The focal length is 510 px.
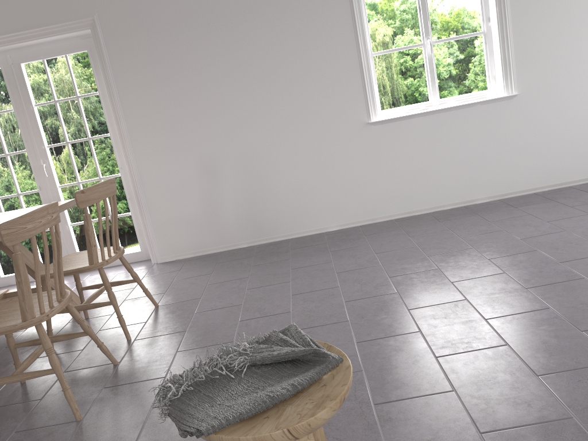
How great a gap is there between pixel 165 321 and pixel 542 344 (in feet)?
6.80

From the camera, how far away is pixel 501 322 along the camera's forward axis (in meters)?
2.31

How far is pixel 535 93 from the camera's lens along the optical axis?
4204 millimetres

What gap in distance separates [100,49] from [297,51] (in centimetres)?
159

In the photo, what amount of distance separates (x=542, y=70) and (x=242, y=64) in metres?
2.45

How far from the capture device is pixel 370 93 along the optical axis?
13.8 ft

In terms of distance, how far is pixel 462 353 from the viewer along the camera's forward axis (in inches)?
83.3

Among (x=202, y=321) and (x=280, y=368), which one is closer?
(x=280, y=368)

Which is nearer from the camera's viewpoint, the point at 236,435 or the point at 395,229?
the point at 236,435

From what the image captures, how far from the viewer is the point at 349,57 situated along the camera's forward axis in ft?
13.5

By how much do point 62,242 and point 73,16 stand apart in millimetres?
1948

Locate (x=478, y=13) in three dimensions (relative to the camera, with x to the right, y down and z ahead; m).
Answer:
(1.54, -1.73, 4.26)

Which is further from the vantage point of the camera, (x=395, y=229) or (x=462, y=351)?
(x=395, y=229)

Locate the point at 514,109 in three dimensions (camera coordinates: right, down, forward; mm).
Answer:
(1834, -923, 4231)

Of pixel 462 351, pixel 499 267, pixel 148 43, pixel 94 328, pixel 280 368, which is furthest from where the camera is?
pixel 148 43

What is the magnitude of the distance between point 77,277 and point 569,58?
13.5 ft

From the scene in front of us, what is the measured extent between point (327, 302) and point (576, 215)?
1991 millimetres

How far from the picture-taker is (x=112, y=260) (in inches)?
118

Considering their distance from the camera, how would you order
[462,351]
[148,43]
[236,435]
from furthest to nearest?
[148,43], [462,351], [236,435]

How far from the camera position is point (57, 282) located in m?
2.34

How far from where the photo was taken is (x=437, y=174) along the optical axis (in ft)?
14.3

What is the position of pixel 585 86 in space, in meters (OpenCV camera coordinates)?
(2.40, -1.11, 4.20)

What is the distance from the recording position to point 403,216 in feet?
14.5
